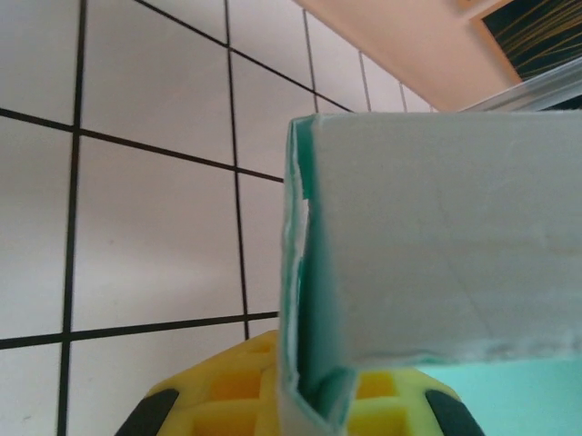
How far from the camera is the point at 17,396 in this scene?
0.141 meters

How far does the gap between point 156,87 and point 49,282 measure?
128 millimetres

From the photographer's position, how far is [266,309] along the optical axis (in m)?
0.240

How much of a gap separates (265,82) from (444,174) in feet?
0.844

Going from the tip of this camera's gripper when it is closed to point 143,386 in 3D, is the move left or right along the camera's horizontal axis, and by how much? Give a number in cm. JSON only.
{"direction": "left", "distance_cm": 7.3}

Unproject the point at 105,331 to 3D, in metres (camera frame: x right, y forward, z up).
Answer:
(-0.087, 0.168, -0.053)

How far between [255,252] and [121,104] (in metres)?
0.121

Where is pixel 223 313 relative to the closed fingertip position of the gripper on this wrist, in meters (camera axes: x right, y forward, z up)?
(-0.041, 0.122, -0.022)

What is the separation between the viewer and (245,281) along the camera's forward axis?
234 mm

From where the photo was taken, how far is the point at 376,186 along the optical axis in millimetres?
64

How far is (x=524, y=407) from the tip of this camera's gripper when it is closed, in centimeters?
8.9

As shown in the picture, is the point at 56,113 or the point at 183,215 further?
the point at 183,215

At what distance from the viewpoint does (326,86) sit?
0.360 m

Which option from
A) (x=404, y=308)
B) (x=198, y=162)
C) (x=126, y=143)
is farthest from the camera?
(x=198, y=162)

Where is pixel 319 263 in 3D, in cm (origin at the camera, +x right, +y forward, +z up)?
(0.5, 6.1, -0.7)

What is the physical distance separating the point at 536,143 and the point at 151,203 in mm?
181

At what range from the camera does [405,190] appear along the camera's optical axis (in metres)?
0.064

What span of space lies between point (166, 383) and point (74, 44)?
19.8 centimetres

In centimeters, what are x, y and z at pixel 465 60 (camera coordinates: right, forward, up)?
(25.8, 52.3, 23.4)

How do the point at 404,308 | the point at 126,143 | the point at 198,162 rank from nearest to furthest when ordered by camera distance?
1. the point at 404,308
2. the point at 126,143
3. the point at 198,162

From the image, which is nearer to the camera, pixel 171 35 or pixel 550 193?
pixel 550 193

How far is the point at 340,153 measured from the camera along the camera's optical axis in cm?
6.6

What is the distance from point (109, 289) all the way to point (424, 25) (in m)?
0.468

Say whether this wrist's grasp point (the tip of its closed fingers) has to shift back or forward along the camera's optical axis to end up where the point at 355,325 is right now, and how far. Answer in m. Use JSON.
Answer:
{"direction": "back", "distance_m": 0.041}

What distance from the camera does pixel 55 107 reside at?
176mm

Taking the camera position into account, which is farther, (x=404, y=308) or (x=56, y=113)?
(x=56, y=113)

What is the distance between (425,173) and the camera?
6.5 cm
